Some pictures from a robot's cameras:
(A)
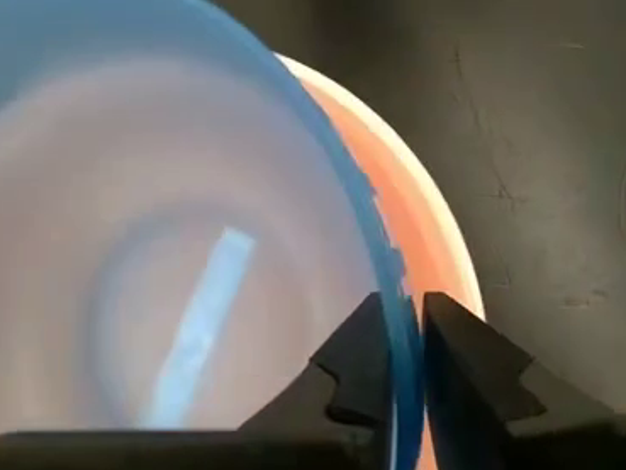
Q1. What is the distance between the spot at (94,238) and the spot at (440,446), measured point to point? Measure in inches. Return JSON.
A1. {"estimate_in": 5.6}

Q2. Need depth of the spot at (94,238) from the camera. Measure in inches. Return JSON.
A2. {"estimate_in": 7.5}

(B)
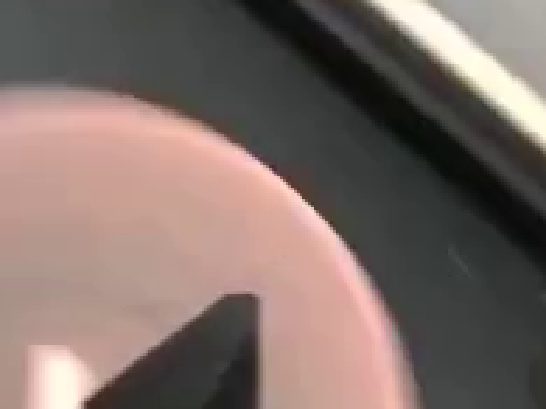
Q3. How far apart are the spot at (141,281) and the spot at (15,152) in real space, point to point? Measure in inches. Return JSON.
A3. {"estimate_in": 2.0}

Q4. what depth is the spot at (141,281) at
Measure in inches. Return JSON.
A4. {"estimate_in": 10.2}

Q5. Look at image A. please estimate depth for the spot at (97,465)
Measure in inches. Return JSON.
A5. {"estimate_in": 1.4}

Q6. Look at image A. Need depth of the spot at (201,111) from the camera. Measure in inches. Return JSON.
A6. {"estimate_in": 6.4}

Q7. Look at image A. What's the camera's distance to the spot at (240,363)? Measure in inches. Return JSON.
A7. {"estimate_in": 7.1}

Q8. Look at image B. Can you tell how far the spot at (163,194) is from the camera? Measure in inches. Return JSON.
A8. {"estimate_in": 9.7}

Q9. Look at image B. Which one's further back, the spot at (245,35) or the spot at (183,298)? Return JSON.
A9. {"estimate": "spot at (245,35)"}

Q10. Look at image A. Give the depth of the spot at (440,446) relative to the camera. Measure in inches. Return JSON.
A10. {"estimate_in": 3.6}

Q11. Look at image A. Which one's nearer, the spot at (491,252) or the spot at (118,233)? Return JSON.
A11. {"estimate": "spot at (118,233)"}

